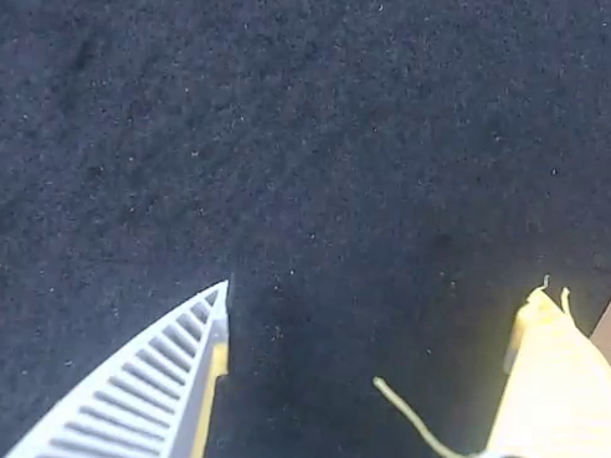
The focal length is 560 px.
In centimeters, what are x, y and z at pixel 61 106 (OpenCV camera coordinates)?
(-6.8, -3.4, 15.7)

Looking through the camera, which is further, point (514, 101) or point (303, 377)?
point (514, 101)

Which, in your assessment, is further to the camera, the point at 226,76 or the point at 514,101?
the point at 514,101

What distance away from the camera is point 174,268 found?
0.159 metres

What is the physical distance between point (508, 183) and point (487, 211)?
0.014m

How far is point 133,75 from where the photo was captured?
0.163 metres

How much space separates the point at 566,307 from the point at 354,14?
0.121m

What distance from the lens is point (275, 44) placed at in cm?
17.7

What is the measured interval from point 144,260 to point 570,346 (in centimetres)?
10.7

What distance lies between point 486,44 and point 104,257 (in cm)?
14.7

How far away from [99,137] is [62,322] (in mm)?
52

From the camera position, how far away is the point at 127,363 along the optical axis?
10.2cm

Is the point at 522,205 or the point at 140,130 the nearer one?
the point at 140,130

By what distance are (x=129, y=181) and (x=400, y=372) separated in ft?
0.321

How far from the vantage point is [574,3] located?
0.707 ft

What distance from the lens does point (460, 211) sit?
0.187 meters

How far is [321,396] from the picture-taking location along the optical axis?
165 millimetres

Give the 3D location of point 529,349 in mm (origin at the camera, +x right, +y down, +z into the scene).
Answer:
(43, 23, 110)

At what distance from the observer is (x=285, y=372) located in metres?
0.163

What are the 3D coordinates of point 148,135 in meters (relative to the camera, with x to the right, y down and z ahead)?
(-0.045, -0.027, 0.162)

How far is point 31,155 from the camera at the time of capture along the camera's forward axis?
153 mm
